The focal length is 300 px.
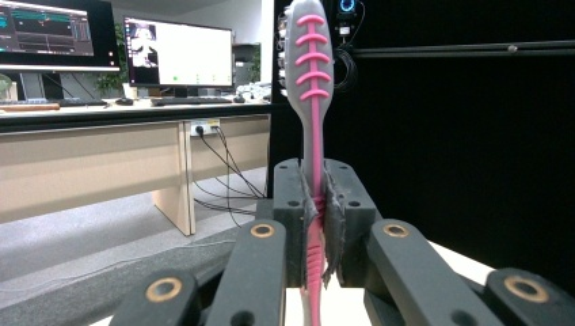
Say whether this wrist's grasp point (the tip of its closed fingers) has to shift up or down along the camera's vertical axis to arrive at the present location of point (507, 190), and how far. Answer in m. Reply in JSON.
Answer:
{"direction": "down", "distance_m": 0.078}

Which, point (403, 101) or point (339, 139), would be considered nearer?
point (403, 101)

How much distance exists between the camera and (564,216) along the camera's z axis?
827 mm

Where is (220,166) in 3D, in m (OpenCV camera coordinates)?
(-0.390, 0.017, 1.712)

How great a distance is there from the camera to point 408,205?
1187 millimetres

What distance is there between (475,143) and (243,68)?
170.70 inches

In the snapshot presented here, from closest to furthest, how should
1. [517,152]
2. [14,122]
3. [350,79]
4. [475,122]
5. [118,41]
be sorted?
[14,122], [517,152], [475,122], [350,79], [118,41]

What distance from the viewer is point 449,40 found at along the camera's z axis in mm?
980

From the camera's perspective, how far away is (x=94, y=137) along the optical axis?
127.8 cm

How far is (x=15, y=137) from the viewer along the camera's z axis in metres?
1.12

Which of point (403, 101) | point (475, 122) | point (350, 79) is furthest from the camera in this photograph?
point (350, 79)

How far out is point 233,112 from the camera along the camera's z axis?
1.14 metres

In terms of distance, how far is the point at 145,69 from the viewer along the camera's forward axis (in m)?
1.60

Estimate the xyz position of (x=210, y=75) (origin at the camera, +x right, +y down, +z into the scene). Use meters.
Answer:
(-0.468, -0.538, 1.797)

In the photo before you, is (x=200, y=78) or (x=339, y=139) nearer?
(x=339, y=139)

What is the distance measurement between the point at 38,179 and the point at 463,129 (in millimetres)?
1636

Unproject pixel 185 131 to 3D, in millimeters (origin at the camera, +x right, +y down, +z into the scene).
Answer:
(-519, -164, 1492)

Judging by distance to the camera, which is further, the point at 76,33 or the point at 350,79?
the point at 76,33

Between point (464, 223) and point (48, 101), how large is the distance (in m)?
1.88

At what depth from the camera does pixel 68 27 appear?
1.42 metres

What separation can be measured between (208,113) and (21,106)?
2.539 feet

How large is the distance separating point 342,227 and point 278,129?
1342mm

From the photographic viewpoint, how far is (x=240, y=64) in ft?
15.94

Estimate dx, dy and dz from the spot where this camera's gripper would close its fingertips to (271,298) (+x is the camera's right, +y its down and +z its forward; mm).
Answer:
(-12, 16, -62)

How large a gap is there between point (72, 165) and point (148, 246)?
603 millimetres

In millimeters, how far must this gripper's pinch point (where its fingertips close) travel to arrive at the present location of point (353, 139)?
1257

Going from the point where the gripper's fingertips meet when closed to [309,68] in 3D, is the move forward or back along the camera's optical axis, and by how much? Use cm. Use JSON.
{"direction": "back", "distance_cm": 2.5}
